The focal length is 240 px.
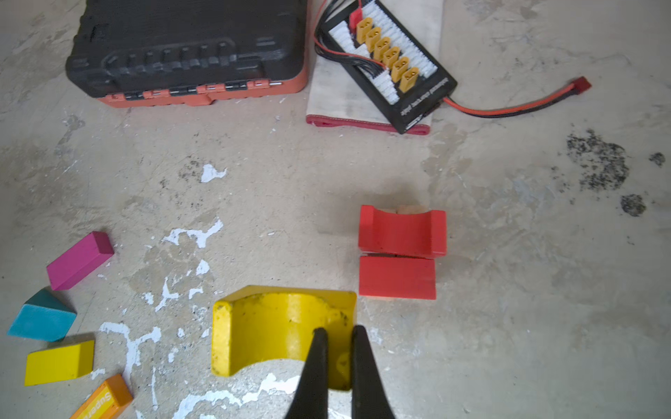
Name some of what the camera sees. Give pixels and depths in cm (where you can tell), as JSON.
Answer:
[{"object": "yellow arch", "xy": [268, 326]}, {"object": "red arch", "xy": [402, 229], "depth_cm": 18.0}]

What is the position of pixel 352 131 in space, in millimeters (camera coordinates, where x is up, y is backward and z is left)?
(78, -256, -19)

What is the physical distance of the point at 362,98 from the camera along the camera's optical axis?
9.92 inches

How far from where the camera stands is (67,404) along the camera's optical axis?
23.1 centimetres

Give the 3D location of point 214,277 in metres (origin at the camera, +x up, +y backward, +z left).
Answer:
(-0.066, -0.240, 0.122)

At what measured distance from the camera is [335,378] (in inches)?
2.66

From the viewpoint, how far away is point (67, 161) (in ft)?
0.989

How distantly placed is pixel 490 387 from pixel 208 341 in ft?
0.817

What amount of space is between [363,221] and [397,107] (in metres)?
0.122

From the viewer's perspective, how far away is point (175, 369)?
224 mm

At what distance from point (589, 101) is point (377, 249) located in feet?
0.841

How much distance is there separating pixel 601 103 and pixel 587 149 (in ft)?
0.163

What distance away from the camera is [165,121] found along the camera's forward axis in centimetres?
29.5

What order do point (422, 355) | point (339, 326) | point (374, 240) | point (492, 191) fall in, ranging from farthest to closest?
point (492, 191) → point (422, 355) → point (374, 240) → point (339, 326)

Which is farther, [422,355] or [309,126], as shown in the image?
[309,126]

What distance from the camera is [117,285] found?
0.253 metres

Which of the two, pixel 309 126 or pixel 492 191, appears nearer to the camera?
pixel 492 191

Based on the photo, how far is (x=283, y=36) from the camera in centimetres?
22.5
